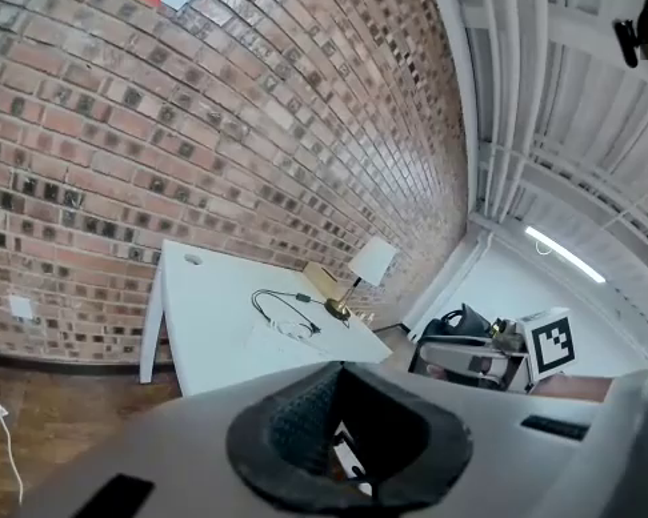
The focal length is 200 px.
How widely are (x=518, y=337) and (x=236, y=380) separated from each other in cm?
45.2

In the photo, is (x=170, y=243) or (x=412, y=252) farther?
(x=412, y=252)

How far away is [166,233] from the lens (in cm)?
57.3

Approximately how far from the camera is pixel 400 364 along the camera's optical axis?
8.379ft

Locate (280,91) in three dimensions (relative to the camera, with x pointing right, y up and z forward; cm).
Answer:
(-14.6, 54.0, 53.8)

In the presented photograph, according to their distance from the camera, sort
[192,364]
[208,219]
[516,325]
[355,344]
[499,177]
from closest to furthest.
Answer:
[516,325] < [192,364] < [208,219] < [355,344] < [499,177]

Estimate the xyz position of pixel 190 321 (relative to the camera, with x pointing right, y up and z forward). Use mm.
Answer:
(-294, -134, 387)

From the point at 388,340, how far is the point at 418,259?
1570mm

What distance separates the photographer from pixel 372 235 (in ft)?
4.410

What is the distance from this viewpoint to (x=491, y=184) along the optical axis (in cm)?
193.8

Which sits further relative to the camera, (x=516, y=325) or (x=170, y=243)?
(x=170, y=243)

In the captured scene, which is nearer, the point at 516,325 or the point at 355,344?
the point at 516,325

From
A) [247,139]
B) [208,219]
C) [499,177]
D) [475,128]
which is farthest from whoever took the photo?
[499,177]

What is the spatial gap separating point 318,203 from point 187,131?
22.97 inches

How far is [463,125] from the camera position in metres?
1.294

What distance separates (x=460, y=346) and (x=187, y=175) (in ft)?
2.480

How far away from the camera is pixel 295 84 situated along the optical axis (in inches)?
21.53

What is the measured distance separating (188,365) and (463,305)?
3.176 ft

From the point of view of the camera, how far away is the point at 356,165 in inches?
35.91

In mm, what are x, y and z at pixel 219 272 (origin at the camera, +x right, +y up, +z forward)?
(-345, -42, 626)

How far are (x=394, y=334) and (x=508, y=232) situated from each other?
2645 millimetres

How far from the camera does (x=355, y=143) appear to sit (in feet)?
2.724

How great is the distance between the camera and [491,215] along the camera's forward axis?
2530 millimetres
